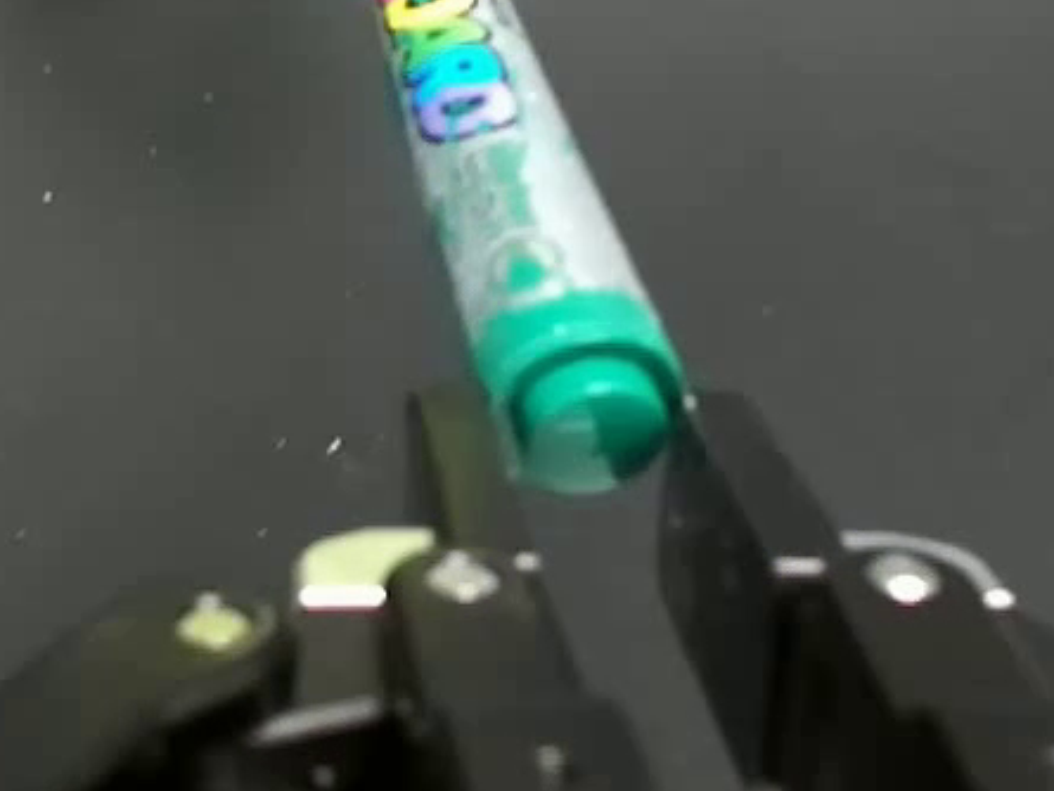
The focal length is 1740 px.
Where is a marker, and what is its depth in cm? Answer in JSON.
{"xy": [496, 138], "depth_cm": 19.6}
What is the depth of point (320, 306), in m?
0.43
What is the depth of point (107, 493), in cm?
43.9
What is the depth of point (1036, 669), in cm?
11.4
